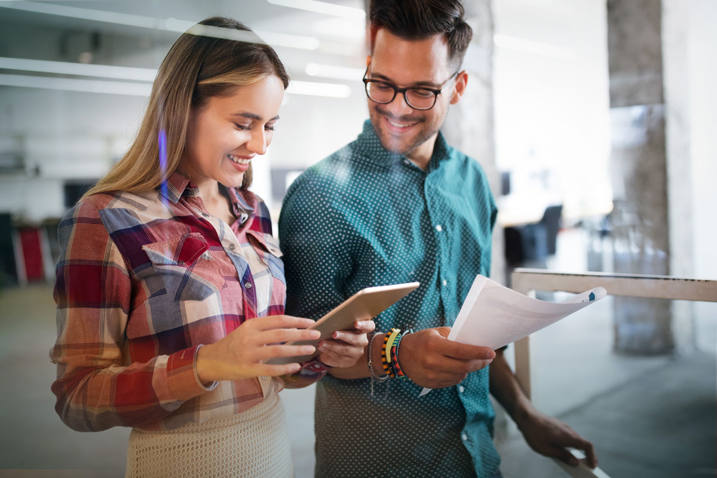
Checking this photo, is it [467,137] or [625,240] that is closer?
[467,137]

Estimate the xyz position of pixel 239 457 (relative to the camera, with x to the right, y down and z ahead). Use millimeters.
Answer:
(-189, 347, 805)

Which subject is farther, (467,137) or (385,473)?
(467,137)

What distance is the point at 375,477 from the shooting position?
1101mm

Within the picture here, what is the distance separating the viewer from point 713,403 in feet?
7.55

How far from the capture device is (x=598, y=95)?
286cm

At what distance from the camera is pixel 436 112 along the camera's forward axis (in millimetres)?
1108

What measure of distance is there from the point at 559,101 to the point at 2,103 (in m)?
3.06

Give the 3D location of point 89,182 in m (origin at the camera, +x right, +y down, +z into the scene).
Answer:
(-0.41, -0.09, 0.78)

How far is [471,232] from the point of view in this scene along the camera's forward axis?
1213 millimetres

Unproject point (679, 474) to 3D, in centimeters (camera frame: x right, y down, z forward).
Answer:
(128, 93, 202)

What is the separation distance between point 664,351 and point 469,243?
2252mm

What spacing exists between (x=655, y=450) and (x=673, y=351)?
835 millimetres

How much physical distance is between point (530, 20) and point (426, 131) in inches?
79.6

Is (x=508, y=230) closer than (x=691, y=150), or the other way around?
(x=691, y=150)

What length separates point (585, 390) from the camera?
8.50 ft

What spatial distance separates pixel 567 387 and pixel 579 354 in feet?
1.35

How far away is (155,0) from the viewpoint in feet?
2.63

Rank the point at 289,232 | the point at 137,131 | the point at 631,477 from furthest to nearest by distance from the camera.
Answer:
1. the point at 631,477
2. the point at 289,232
3. the point at 137,131

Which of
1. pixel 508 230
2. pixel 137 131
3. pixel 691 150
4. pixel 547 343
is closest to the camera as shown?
pixel 137 131

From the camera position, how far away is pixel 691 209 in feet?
9.13

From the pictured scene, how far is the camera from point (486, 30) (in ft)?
6.49

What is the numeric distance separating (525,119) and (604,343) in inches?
58.4
